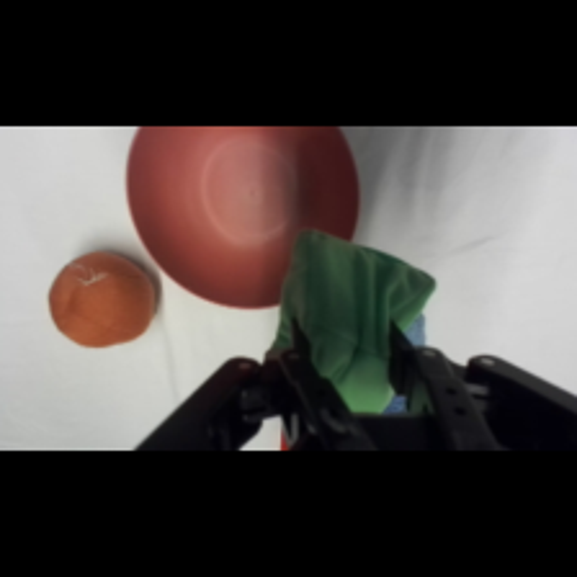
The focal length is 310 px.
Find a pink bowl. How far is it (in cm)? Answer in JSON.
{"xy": [222, 212], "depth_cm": 29.2}
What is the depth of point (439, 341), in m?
0.338
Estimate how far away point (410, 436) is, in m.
0.082
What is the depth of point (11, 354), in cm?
38.7
